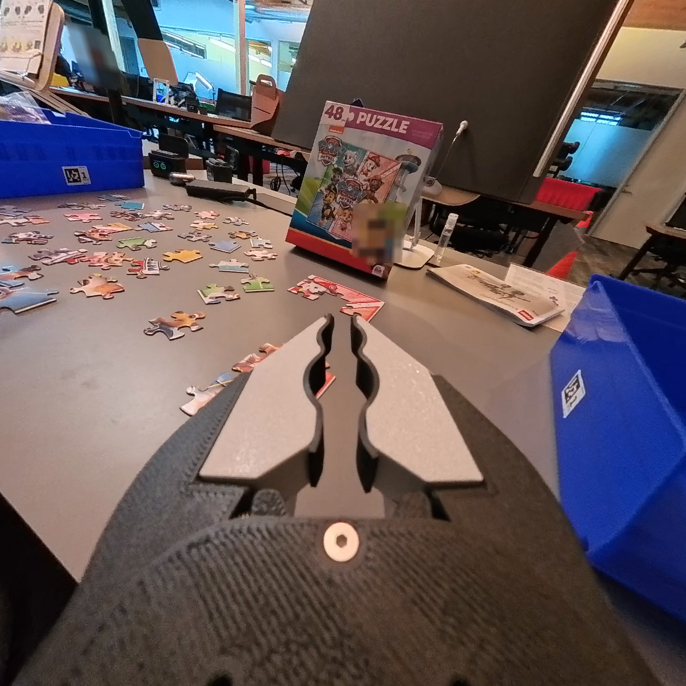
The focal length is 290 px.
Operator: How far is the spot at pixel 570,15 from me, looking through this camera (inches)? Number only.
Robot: 14.2
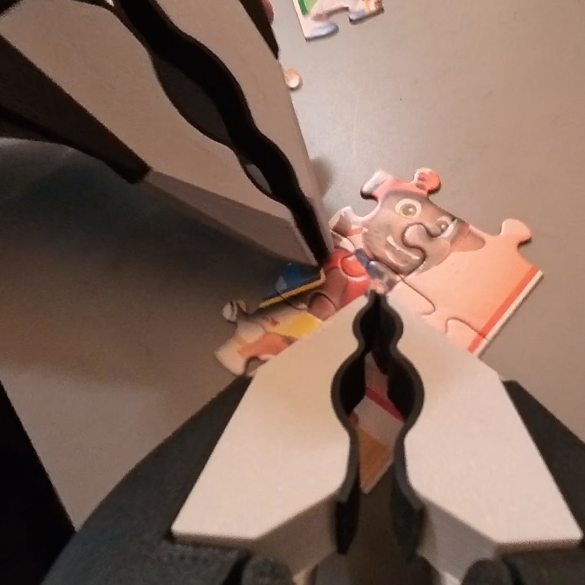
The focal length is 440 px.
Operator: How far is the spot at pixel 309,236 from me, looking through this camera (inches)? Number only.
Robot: 6.5
